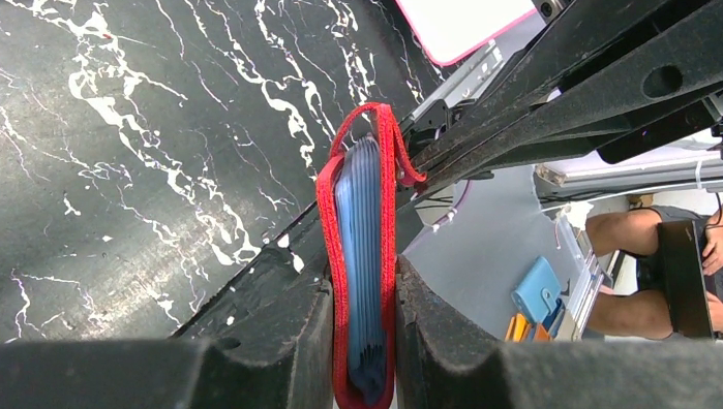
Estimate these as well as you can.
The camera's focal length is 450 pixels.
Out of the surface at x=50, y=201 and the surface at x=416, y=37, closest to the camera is the surface at x=50, y=201.
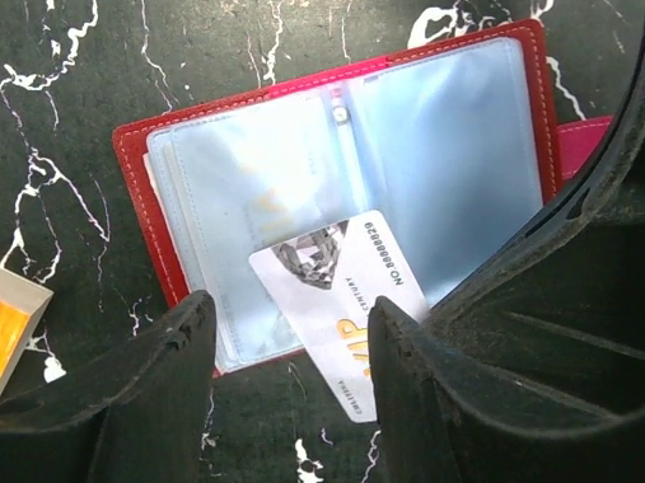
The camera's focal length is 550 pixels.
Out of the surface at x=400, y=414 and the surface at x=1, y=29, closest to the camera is the surface at x=400, y=414.
